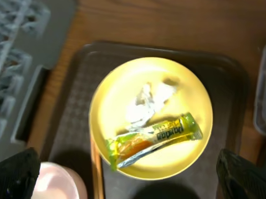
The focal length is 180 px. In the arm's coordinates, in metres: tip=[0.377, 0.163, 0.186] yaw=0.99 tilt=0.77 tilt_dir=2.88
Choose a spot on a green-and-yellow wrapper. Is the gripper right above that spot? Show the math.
Green-and-yellow wrapper: at (155, 137)
Going straight down, the gripper lands at: (162, 156)
Offset right in the picture ≈ -0.008 m
Offset up in the picture ≈ 0.027 m
Picture right, in the arm's axes = (cos(yaw), sin(yaw)) = (cos(0.99), sin(0.99)) = (0.549, 0.836)
Picture up, in the arm's axes = (-sin(yaw), cos(yaw)) = (-0.836, 0.549)
Move = offset right × picture right + offset up × picture up = -0.008 × (0.549, 0.836) + 0.027 × (-0.836, 0.549) = (-0.027, 0.008) m
Goal = tip + move = (0.377, 0.163) + (-0.027, 0.008) = (0.350, 0.171) m
Distance to move = √((-0.027)² + 0.008²) = 0.028 m
Lined up (within 0.02 m)? 0.028 ≥ 0.02, so no
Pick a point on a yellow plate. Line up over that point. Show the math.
Yellow plate: at (116, 94)
Going straight down, the gripper lands at: (162, 156)
Offset right in the picture ≈ -0.071 m
Offset up in the picture ≈ 0.098 m
Picture right, in the arm's axes = (cos(yaw), sin(yaw)) = (cos(0.99), sin(0.99)) = (0.549, 0.836)
Picture up, in the arm's axes = (-sin(yaw), cos(yaw)) = (-0.836, 0.549)
Move = offset right × picture right + offset up × picture up = -0.071 × (0.549, 0.836) + 0.098 × (-0.836, 0.549) = (-0.121, -0.006) m
Goal = tip + move = (0.377, 0.163) + (-0.121, -0.006) = (0.256, 0.157) m
Distance to move = √((-0.121)² + (-0.006)²) = 0.121 m
Already lined up (within 0.02 m)? 0.121 ≥ 0.02, so no
